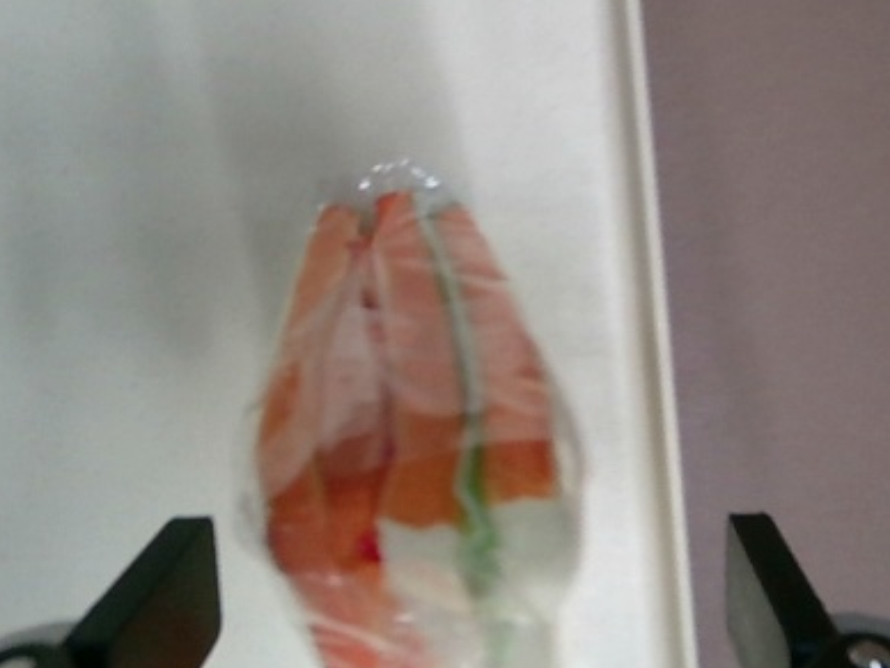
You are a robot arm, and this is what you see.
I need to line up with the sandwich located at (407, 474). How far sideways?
It comes to 0.5 inches to the left.
